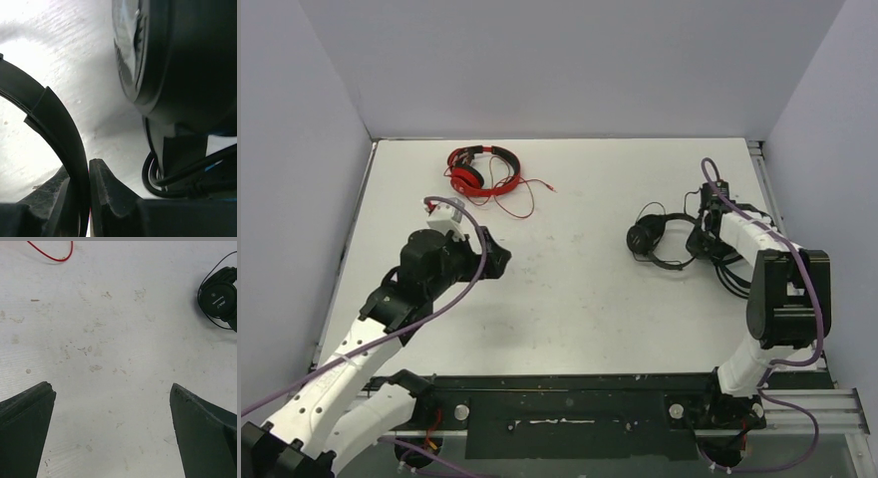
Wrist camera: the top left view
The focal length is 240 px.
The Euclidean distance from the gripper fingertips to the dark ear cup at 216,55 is 104 mm.
